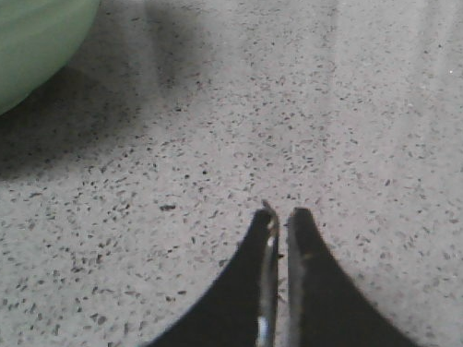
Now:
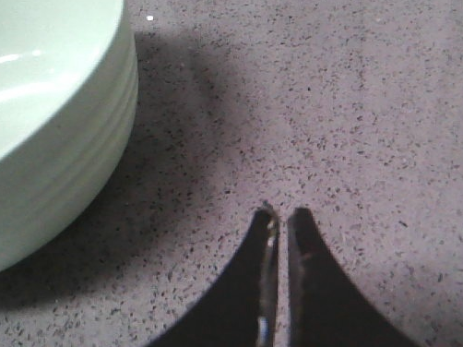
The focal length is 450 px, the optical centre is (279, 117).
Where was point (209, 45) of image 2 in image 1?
[180, 8]
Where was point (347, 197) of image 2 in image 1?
[300, 120]
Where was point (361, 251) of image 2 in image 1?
[309, 159]
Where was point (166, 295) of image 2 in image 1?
[96, 184]
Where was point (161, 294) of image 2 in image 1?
[91, 184]
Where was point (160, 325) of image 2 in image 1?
[84, 207]
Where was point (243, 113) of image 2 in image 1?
[205, 55]
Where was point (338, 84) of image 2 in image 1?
[301, 42]
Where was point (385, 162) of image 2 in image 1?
[342, 98]
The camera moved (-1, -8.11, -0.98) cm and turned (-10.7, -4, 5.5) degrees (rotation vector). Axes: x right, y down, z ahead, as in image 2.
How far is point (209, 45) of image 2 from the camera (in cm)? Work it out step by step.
Same point in image 1: (180, 8)
Lens distortion: small
Corrected for the turn = (180, 8) rotated by (10.7, 4, -5.5) degrees = (193, -75)
Parallax in y = -75 − 45 = -120 px
Pixels from centre = -75 − 117 = -192 px
Depth = (focal length × move down − pixels from centre × move ahead) ÷ parallax = (450 × (-8.11) − (-192) × (-0.98)) ÷ (-120) = (-3649.5 − 188.16) ÷ (-120) = -3837.66 ÷ (-120) = 32.0 cm
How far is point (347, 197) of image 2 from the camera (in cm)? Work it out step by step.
Same point in image 1: (300, 120)
Lens distortion: small
Corrected for the turn = (300, 120) rotated by (10.7, 4, -5.5) degrees = (328, 31)
Parallax in y = 31 − 197 = -166 px
Pixels from centre = 31 − 117 = -86 px
Depth = (focal length × move down − pixels from centre × move ahead) ÷ parallax = (450 × (-8.11) − (-86) × (-0.98)) ÷ (-166) = (-3649.5 − 84.28) ÷ (-166) = -3733.78 ÷ (-166) = 22.5 cm
